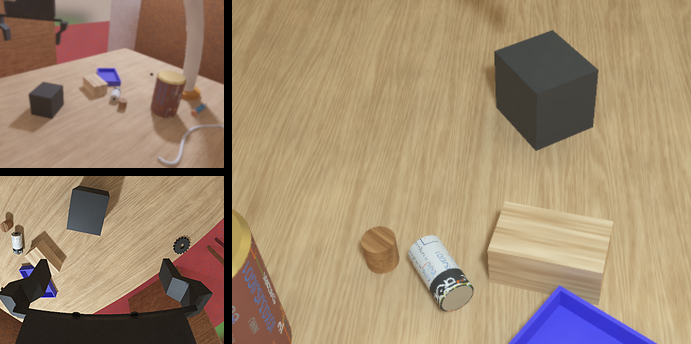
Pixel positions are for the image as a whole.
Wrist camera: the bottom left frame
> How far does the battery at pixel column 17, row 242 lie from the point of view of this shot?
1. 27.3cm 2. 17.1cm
1.
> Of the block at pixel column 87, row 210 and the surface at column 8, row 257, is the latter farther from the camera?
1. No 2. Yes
2.
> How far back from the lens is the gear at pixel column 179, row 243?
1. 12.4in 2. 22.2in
1.
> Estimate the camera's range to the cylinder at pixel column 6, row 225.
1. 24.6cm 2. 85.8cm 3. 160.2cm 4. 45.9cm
1.
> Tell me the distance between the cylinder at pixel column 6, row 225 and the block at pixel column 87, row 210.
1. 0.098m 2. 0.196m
2.
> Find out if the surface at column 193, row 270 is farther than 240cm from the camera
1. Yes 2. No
2.
